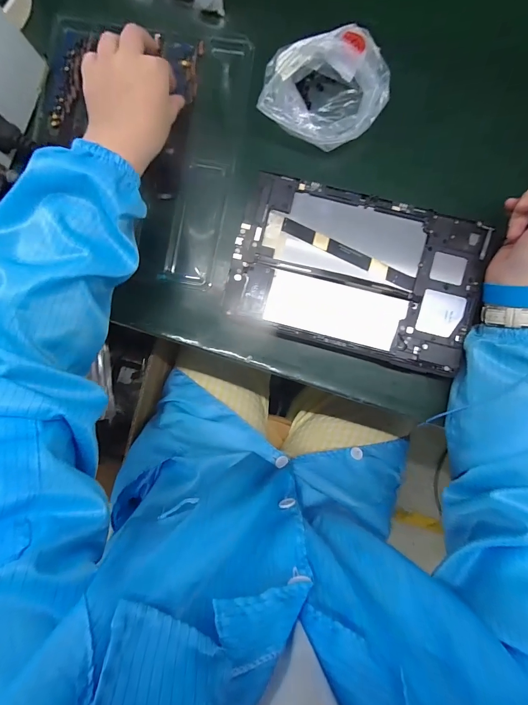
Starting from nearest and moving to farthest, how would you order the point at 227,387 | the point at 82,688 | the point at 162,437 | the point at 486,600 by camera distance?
the point at 82,688 < the point at 486,600 < the point at 162,437 < the point at 227,387

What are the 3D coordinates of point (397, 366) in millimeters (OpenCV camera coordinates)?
(135, 14, 335)

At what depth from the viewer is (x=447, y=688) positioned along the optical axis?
207 mm

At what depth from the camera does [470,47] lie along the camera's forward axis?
372 millimetres

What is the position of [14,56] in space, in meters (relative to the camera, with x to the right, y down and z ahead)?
(-0.250, -0.296, 0.333)

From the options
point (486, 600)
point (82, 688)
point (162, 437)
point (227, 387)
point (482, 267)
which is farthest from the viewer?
point (227, 387)

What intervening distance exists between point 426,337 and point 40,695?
1.158 ft

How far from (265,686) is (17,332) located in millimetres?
269

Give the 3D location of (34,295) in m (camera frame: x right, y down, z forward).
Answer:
(-0.167, -0.041, 0.242)

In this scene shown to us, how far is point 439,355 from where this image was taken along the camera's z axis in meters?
0.33

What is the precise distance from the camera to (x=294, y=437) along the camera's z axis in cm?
59.1

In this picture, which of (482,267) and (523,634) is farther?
(482,267)

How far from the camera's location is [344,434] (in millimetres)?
553

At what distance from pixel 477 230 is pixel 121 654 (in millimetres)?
419

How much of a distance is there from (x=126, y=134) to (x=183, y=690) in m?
0.38

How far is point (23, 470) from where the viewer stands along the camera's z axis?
0.20 metres

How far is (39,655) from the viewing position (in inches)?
5.90

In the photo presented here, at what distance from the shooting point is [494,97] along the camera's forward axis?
0.37 metres

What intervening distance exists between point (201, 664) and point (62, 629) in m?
0.07

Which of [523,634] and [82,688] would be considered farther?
[523,634]

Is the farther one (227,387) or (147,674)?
(227,387)

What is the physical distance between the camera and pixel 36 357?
24.5 cm

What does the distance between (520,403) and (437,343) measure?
8.4 centimetres
